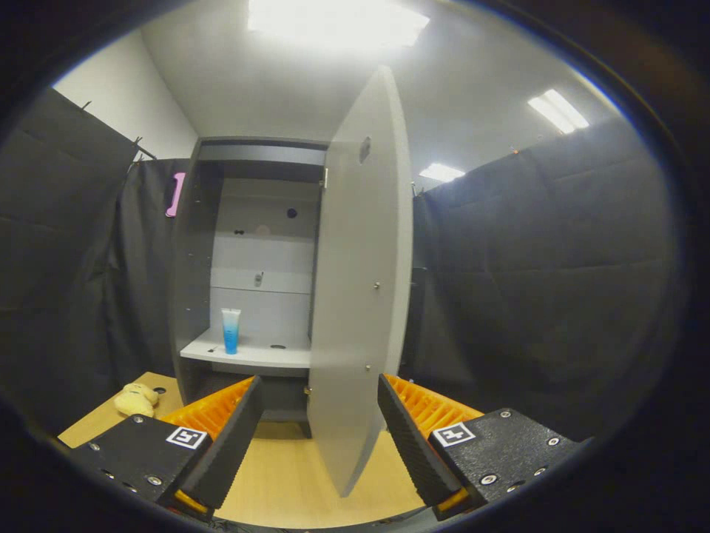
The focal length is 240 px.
Operator: Of the grey cabinet at (193,296) and pixel (436,133), which sits deeper in the scene?
Robot: pixel (436,133)
Operator: Of pixel (437,208) and pixel (182,303), which sits deeper in the scene?
Robot: pixel (437,208)
Operator: Of pixel (209,263) and pixel (490,172), which sits deeper in the scene?
Robot: pixel (490,172)
Operator: Of pixel (154,396) and pixel (347,361), which sits deeper in the scene?
Robot: pixel (154,396)
Operator: Taking depth into account, what's the distance between pixel (490,172) and the grey cabinet at (193,296)?
Robot: 131.4 centimetres
